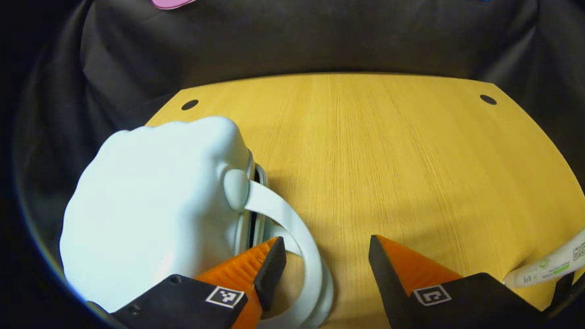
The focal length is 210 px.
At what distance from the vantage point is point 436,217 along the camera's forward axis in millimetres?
211

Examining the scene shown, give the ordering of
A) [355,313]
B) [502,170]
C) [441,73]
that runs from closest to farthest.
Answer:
[355,313], [502,170], [441,73]

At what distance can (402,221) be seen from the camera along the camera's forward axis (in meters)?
0.222

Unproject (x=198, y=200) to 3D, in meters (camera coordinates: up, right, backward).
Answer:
(-0.028, -0.063, -0.129)

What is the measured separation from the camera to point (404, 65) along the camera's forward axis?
0.459 m

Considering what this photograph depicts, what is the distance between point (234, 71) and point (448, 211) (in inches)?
24.69

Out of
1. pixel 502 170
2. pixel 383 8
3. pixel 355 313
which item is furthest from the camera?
pixel 383 8

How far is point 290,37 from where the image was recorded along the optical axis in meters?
0.436

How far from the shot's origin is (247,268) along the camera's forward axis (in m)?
0.105

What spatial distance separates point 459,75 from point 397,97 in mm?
316

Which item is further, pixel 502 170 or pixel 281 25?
pixel 281 25

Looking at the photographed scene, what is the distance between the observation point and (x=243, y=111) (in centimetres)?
44.8

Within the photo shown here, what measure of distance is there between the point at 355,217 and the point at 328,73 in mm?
459

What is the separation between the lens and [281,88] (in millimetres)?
495

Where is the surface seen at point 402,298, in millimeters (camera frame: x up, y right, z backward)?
(-70, 45, -66)

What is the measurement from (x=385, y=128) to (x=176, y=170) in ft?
1.082

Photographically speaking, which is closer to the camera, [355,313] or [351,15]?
[355,313]

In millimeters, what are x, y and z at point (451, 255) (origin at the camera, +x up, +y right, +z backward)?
(-128, 180, -172)

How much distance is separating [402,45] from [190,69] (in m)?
0.620

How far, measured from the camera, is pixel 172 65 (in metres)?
0.521

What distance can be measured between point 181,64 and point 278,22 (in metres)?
0.336

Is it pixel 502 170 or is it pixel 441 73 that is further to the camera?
pixel 441 73

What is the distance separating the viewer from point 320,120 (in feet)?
1.249
